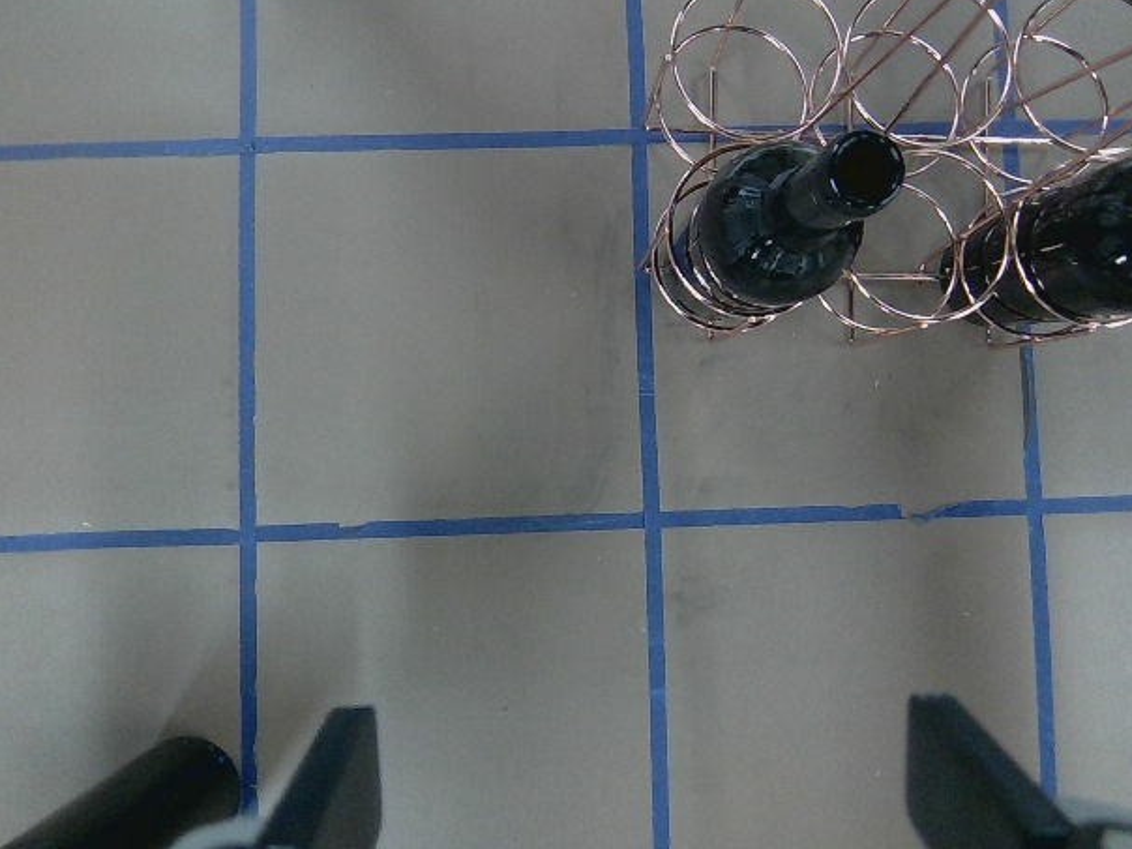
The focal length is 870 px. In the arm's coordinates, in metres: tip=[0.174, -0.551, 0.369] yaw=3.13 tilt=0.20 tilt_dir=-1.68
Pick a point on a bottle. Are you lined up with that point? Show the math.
Bottle: at (778, 222)
Spot straight below the gripper: (583, 560)
Error right in the picture ≈ 0.075 m
Error up in the picture ≈ 0.148 m
Picture right, in the arm's axes = (cos(yaw), sin(yaw)) = (cos(3.13), sin(3.13)) = (-1.000, 0.012)
Picture up, in the arm's axes = (-sin(yaw), cos(yaw)) = (-0.012, -1.000)
Move = error right × picture right + error up × picture up = 0.075 × (-1.000, 0.012) + 0.148 × (-0.012, -1.000) = (-0.077, -0.147) m
Target = tip + move = (0.174, -0.551) + (-0.077, -0.147) = (0.097, -0.698) m
Distance to move = √((-0.077)² + (-0.147)²) = 0.166 m
Lined up (within 0.02 m)? 0.166 ≥ 0.02, so no
